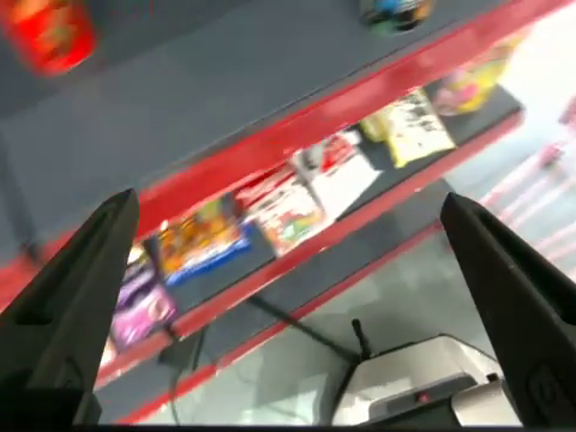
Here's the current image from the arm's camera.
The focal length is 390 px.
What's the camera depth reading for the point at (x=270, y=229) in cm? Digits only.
73.8
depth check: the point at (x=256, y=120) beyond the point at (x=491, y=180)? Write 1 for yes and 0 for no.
0
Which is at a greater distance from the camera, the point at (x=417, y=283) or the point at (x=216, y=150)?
point at (x=417, y=283)
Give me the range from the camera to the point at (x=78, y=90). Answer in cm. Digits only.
37.8
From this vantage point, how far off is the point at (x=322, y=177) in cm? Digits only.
77.1
